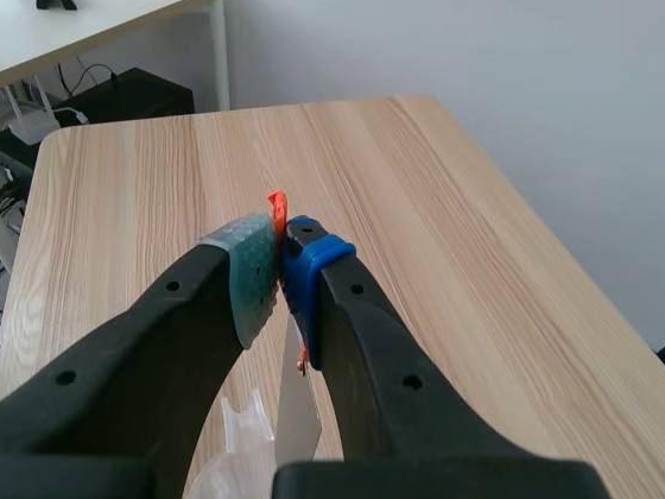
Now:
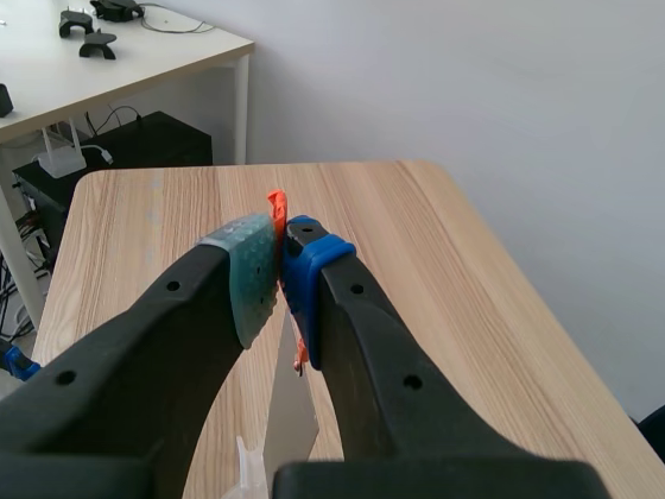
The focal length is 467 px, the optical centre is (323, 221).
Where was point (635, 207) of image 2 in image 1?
[645, 130]
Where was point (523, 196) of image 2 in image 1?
[523, 128]
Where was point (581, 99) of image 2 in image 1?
[584, 14]
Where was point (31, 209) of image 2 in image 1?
[9, 180]
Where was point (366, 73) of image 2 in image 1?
[349, 6]
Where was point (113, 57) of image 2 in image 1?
[74, 7]
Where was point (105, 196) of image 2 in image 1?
[72, 153]
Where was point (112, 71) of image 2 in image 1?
[73, 22]
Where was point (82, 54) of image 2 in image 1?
[40, 5]
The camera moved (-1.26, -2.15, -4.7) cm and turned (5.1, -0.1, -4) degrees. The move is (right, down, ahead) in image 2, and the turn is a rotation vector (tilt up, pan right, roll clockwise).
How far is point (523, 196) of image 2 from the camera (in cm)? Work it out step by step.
Match in image 1: (523, 128)
Lens distortion: small
Without the rotation = (523, 128) rotated by (-5.1, 0.1, 4) degrees = (526, 184)
Shift in y = 184 - 196 = -12 px
Pixels from centre = 184 - 221 = -37 px
Depth = (focal length * move down - pixels from centre * move ahead) / shift = (467 * (-2.15) - (-37) * (-4.7)) / (-12) = (-1004.05 - 173.9) / (-12) = -1177.95 / (-12) = 98.2 cm
